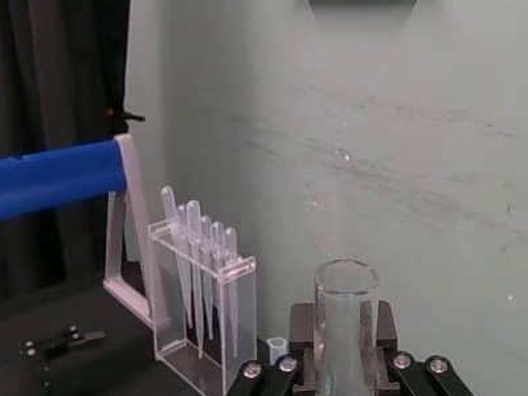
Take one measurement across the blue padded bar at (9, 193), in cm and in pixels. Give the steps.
Real size: about 6.9 cm
Endpoints: (3, 159), (14, 215)
Apparent size = sqrt((14 - 3)^2 + (215 - 159)^2) = 57 px
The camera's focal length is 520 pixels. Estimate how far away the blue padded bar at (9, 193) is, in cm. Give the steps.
Distance from the camera = focal length * real size / apparent size = 520 * 6.9 / 57 = 62.9 cm
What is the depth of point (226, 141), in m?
1.197
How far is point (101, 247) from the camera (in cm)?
101.6
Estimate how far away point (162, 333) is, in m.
0.694
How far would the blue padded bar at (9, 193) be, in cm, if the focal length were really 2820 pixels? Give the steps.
Distance from the camera = focal length * real size / apparent size = 2820 * 6.9 / 57 = 341.4 cm
